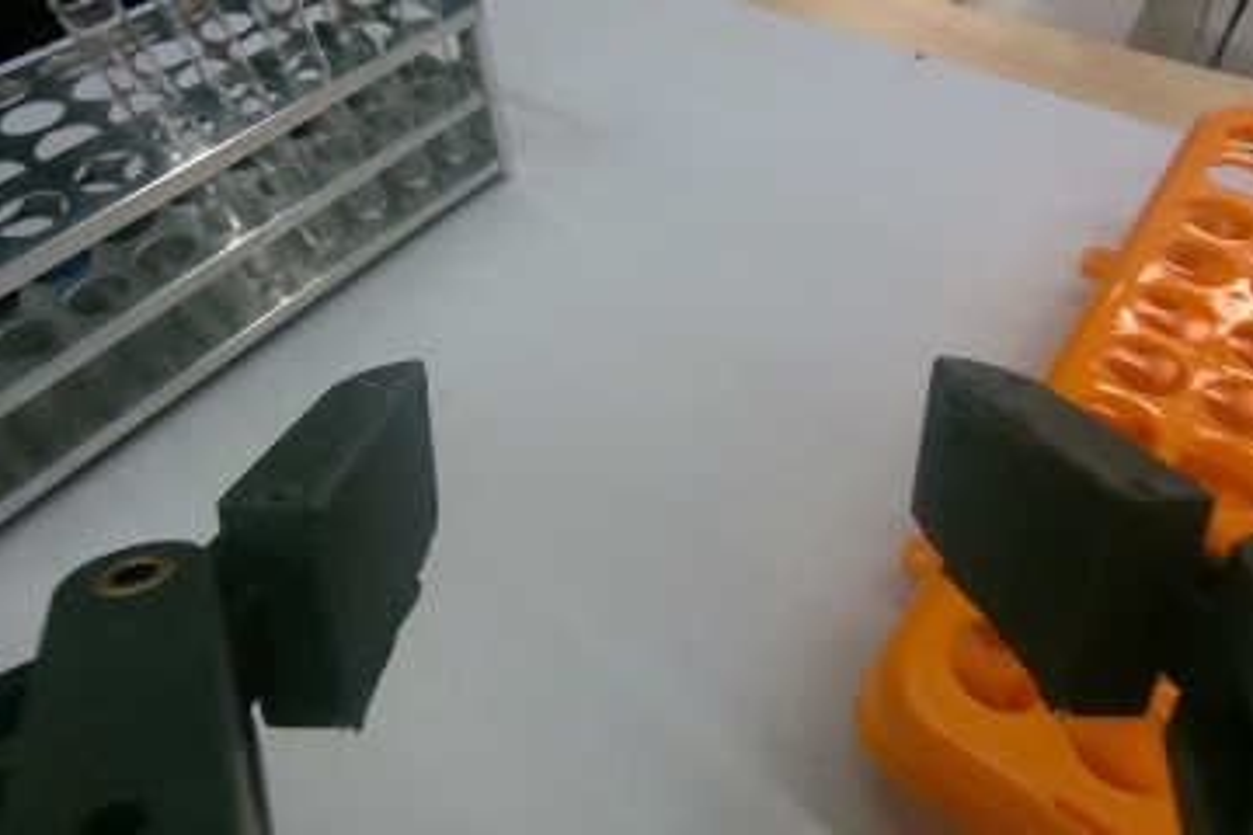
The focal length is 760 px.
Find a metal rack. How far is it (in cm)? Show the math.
Position in the image: (78, 300)
Edge pixels: (28, 65), (232, 355)
Size in the image = √((232 - 28)² + (355 - 65)²) = 355 px
True size ≈ 11.7 cm
Distance from the camera = focal length · true size / size in the image = 760 · 11.7 / 355 = 25.0 cm
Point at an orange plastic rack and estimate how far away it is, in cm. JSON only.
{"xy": [1209, 360], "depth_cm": 18.2}
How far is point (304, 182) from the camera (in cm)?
25.7
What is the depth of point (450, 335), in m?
0.269
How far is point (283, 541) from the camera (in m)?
0.067
